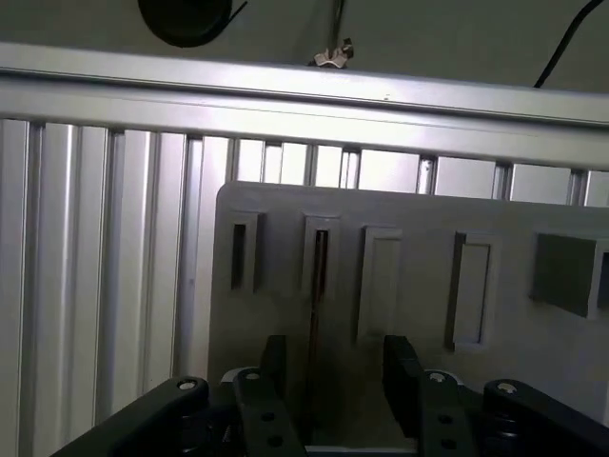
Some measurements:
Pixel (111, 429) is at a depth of 8.2 centimetres.
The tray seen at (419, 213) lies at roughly 18.2 centimetres from the camera.
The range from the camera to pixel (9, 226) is 19.0 centimetres.
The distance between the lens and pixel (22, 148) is 18.7 centimetres.
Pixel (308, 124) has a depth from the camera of 18.8 centimetres.
